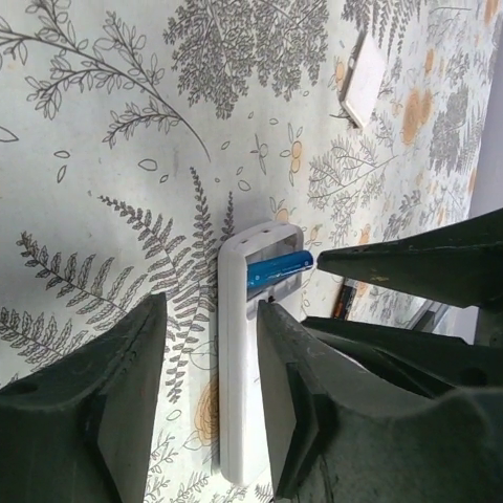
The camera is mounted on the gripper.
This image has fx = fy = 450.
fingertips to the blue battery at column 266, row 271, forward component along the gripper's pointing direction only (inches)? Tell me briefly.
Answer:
Something like 1.7 inches.
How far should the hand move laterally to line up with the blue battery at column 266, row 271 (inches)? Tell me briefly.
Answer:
Around 0.9 inches right.
